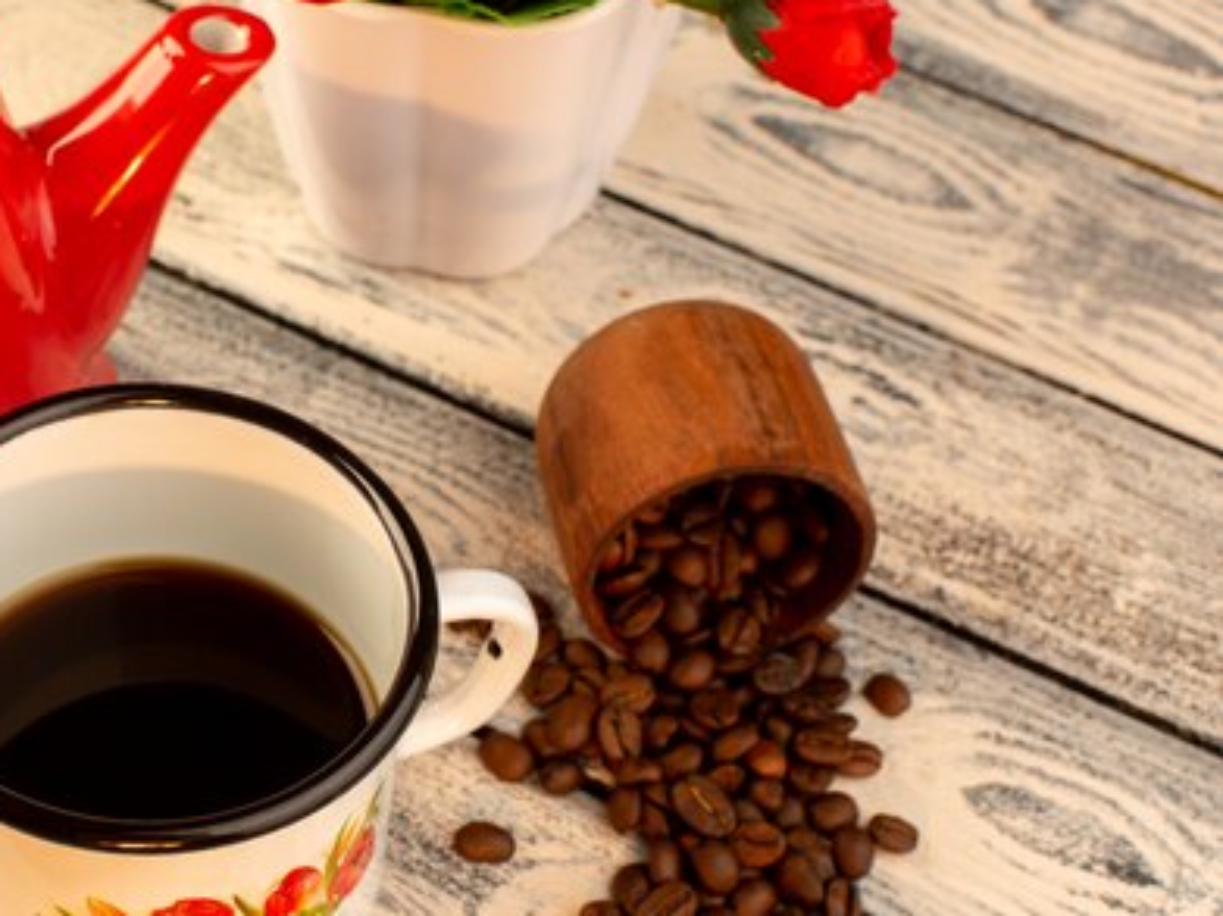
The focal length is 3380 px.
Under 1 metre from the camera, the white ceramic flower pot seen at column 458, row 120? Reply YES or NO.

YES

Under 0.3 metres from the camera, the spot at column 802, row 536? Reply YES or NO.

NO

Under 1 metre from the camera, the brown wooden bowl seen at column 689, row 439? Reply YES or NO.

YES

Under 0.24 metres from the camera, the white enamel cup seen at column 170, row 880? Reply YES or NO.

NO

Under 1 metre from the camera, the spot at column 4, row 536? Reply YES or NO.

YES

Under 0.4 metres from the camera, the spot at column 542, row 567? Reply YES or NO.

NO

